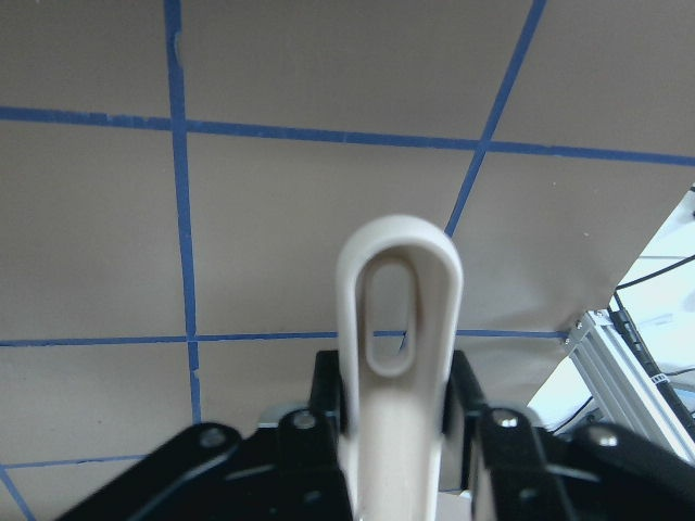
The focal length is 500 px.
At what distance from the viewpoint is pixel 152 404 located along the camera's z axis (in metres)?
0.532

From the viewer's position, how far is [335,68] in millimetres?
337

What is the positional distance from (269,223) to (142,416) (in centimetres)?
28.7

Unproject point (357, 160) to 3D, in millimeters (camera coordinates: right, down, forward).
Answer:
(4, -76, 385)

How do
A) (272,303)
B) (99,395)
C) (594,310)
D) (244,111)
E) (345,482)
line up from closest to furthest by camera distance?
(345,482) < (244,111) < (272,303) < (99,395) < (594,310)

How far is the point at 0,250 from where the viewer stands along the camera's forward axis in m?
0.383

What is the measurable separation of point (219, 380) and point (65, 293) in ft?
0.577

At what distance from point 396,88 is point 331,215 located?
11.5cm

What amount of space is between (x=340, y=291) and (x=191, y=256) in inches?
12.43

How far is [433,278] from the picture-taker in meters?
0.137

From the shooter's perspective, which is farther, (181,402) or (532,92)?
(181,402)

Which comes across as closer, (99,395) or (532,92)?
(532,92)

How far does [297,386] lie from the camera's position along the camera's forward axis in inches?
21.84

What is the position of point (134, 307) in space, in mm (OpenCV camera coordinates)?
(-192, 43, 442)

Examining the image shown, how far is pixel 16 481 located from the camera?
0.579 metres

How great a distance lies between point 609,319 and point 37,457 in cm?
68.1

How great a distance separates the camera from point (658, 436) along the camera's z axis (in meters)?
0.514

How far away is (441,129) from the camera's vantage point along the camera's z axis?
381 millimetres

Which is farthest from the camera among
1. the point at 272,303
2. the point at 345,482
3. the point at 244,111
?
the point at 272,303

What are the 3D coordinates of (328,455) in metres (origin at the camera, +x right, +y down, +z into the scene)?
(-0.005, 0.037, 0.096)

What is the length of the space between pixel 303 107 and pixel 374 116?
0.169 ft

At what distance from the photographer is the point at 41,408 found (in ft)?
1.666

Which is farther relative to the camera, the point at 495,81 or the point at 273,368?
the point at 273,368
